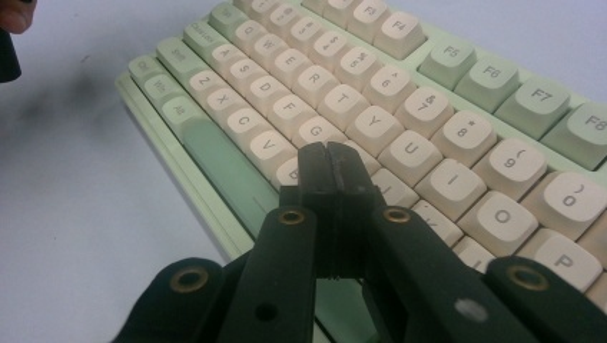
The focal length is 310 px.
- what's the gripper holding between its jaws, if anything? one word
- Nothing
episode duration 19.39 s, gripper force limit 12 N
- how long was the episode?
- 19.39 s
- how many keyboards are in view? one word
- One
- How much larger is the depth of the surface at (66, 143) than that of the surface at (450, 163)?
- Something like 3.1 inches.
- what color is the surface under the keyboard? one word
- White
